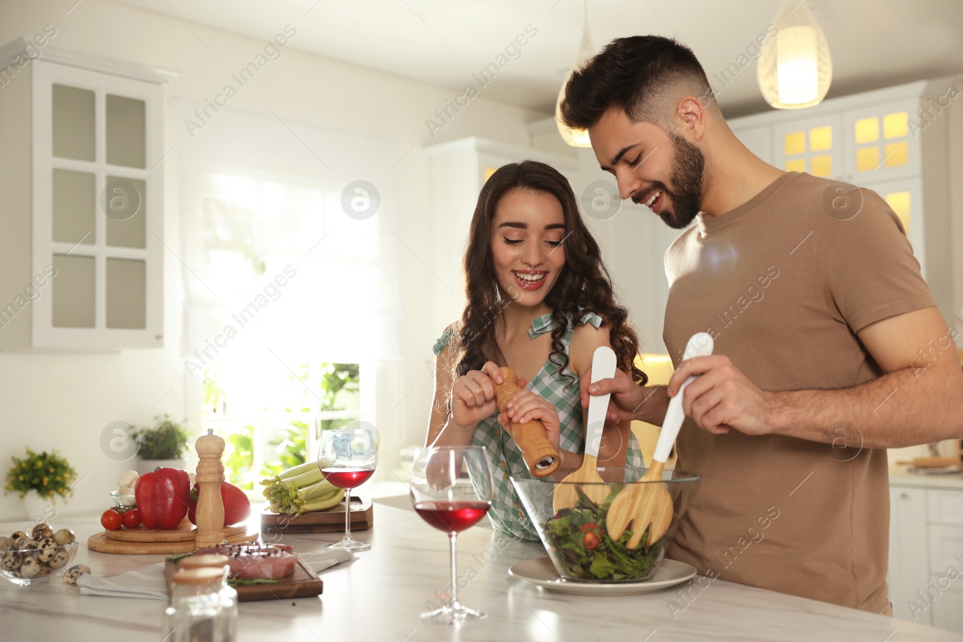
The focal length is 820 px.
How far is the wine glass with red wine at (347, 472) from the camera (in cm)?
142.9
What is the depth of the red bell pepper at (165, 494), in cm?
144.3
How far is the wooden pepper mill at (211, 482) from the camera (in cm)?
132.6
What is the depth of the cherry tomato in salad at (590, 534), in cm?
103.0
